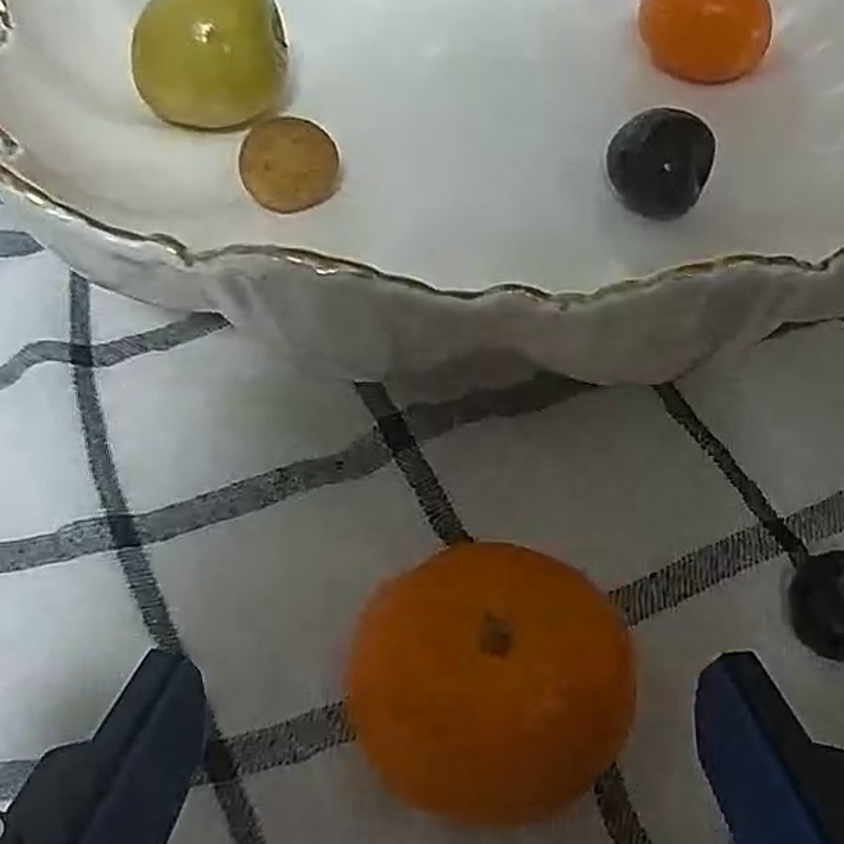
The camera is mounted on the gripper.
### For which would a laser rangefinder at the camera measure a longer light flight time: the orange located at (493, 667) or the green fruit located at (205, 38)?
the green fruit

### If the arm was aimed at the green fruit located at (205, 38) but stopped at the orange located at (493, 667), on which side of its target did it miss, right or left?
right

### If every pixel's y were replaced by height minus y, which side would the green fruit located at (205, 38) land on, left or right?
left

